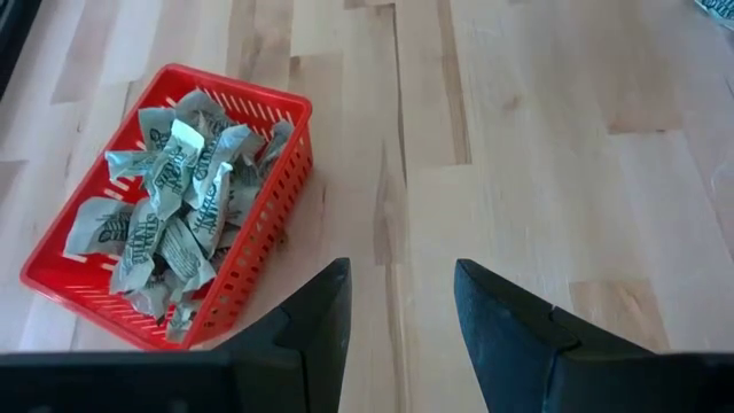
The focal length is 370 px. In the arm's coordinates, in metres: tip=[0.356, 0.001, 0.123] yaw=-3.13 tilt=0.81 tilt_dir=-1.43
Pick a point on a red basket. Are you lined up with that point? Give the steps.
Red basket: at (70, 279)
Spot straight below the gripper: (417, 330)
Offset right in the picture: about -0.194 m
Offset up in the picture: about 0.026 m
Picture right, in the arm's axes = (cos(yaw), sin(yaw)) = (cos(-3.13), sin(-3.13)) = (-1.000, -0.012)
Picture up, in the arm's axes = (-sin(yaw), cos(yaw)) = (0.012, -1.000)
Move = offset right * picture right + offset up * picture up = -0.194 * (-1.000, -0.012) + 0.026 * (0.012, -1.000) = (0.194, -0.024) m
New position = tip + move = (0.356, 0.001) + (0.194, -0.024) = (0.550, -0.023) m
Length of the move = sqrt(0.194^2 + (-0.024)^2) = 0.195 m
Lined up (within 0.02 m)? 0.195 >= 0.02, so no
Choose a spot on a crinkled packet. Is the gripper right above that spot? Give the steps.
Crinkled packet: at (98, 234)
Spot straight below the gripper: (417, 330)
Offset right in the picture: about -0.174 m
Offset up in the picture: about 0.049 m
Picture right, in the arm's axes = (cos(yaw), sin(yaw)) = (cos(-3.13), sin(-3.13)) = (-1.000, -0.012)
Picture up, in the arm's axes = (-sin(yaw), cos(yaw)) = (0.012, -1.000)
Move = offset right * picture right + offset up * picture up = -0.174 * (-1.000, -0.012) + 0.049 * (0.012, -1.000) = (0.175, -0.047) m
New position = tip + move = (0.356, 0.001) + (0.175, -0.047) = (0.531, -0.046) m
Length of the move = sqrt(0.175^2 + (-0.047)^2) = 0.181 m
Lined up (within 0.02 m)? 0.181 >= 0.02, so no
